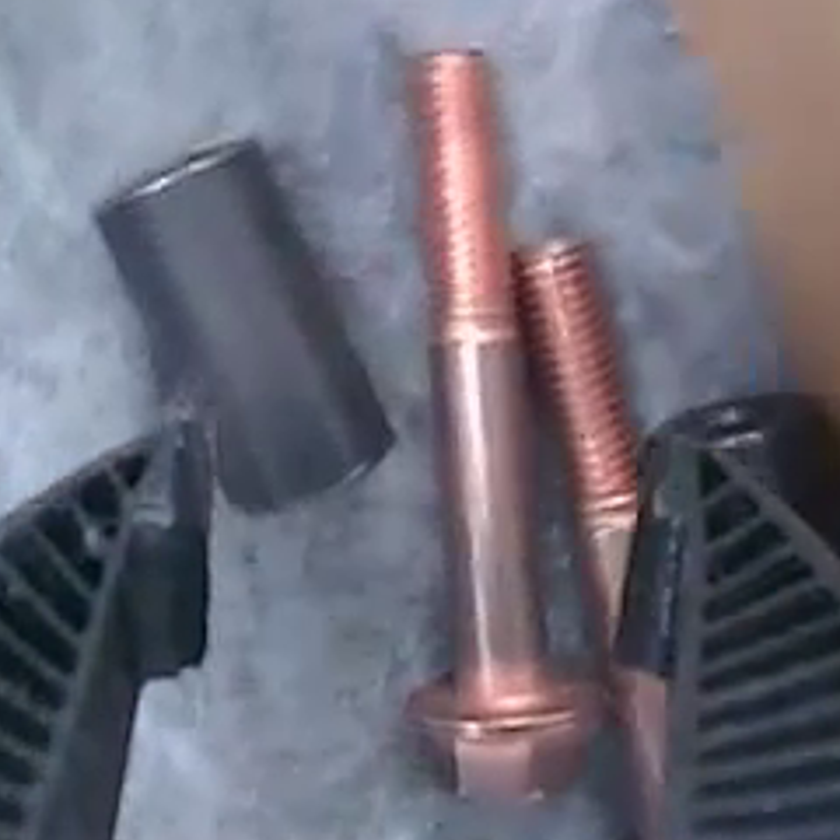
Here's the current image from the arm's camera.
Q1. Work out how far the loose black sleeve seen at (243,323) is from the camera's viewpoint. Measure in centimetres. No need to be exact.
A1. About 15 cm from the camera.

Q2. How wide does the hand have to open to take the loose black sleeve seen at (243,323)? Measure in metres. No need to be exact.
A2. roughly 0.02 m

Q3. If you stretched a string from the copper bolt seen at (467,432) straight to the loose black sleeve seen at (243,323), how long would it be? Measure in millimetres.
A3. I'd say 28 mm.

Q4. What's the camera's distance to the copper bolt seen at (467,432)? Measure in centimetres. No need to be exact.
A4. 16 cm from the camera.

